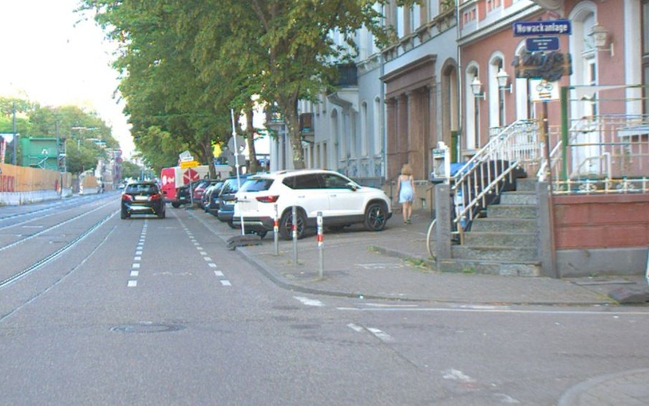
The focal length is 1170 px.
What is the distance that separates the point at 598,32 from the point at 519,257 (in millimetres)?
4856

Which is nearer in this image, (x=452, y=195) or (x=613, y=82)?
(x=452, y=195)

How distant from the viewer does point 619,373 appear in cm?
878

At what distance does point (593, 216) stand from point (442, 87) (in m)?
18.4

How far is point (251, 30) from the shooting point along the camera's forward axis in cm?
3045

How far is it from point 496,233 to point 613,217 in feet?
5.75

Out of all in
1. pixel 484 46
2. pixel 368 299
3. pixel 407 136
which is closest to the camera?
pixel 368 299

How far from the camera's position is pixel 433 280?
16.2m

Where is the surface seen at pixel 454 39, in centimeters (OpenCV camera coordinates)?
(368, -441, 3322)

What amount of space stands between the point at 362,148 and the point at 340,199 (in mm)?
18824

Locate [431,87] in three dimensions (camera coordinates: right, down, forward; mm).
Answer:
(3244, -3328, 35606)

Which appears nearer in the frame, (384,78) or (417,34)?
(417,34)

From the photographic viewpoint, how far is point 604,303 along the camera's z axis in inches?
570

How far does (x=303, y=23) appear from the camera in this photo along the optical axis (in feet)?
96.2

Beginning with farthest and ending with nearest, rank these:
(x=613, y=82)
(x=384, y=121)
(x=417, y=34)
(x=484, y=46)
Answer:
(x=384, y=121) > (x=417, y=34) > (x=484, y=46) > (x=613, y=82)

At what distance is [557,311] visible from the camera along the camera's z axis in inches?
517

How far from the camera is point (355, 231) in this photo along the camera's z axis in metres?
29.9

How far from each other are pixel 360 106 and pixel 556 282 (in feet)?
108

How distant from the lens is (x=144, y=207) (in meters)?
48.8

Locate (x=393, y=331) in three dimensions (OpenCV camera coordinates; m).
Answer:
(0.67, 1.19, 11.49)

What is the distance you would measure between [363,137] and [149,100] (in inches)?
936

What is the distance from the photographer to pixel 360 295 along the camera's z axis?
1514 cm

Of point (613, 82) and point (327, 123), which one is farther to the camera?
point (327, 123)
